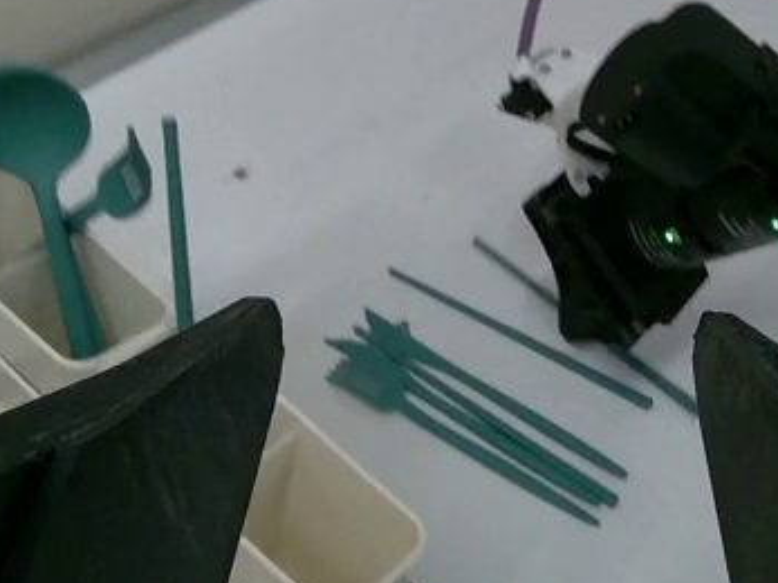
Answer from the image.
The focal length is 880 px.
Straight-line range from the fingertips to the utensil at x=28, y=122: 255 millimeters.
